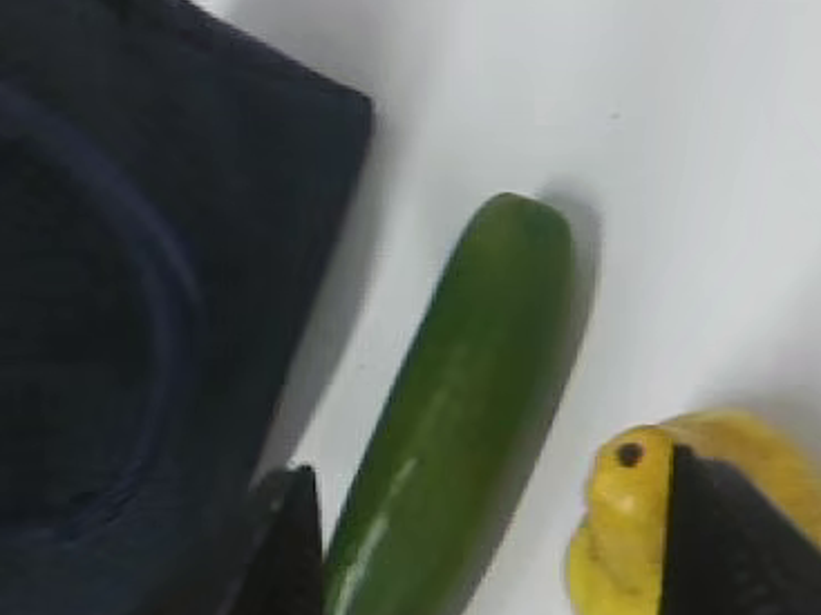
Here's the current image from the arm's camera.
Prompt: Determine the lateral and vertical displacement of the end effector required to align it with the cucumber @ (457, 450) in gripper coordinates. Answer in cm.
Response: Left by 0.8 centimetres; down by 10.4 centimetres.

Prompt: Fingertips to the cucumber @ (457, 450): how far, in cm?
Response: 21.2 centimetres.

